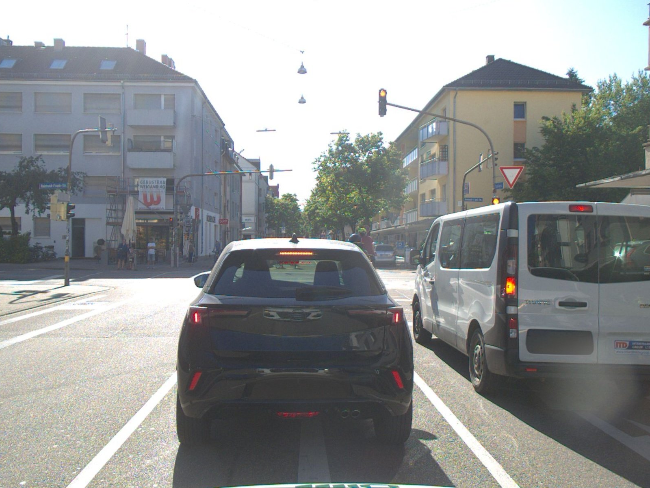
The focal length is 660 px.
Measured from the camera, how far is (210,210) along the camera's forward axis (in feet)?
185

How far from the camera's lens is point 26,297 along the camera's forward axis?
1766 centimetres

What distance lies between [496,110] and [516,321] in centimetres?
4363

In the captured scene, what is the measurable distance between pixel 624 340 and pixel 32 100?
47458mm

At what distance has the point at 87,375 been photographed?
7.66 m

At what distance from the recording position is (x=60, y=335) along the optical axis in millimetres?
10825

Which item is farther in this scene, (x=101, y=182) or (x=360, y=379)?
(x=101, y=182)

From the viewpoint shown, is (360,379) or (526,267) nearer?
(360,379)

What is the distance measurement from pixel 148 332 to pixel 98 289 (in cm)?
1136

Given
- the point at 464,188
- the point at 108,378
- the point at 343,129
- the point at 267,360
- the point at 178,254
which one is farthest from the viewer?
the point at 343,129

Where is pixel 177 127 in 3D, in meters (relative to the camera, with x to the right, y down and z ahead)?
(-10.48, -7.90, 46.47)

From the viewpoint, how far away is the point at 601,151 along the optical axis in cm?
3867

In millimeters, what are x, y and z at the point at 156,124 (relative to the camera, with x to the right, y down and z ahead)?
(-11712, -7882, 45197)

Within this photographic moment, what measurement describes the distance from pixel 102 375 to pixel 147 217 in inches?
1583

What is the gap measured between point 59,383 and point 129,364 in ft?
3.83

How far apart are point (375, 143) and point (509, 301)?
170ft

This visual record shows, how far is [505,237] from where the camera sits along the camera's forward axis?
255 inches

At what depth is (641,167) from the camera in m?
14.4

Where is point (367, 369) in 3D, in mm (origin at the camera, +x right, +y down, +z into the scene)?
(290, 819, 4528)

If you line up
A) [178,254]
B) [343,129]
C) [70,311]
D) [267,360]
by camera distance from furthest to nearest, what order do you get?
[343,129] → [178,254] → [70,311] → [267,360]

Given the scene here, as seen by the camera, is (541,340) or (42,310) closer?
(541,340)

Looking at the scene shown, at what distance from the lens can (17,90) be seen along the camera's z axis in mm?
46057

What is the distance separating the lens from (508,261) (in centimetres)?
636
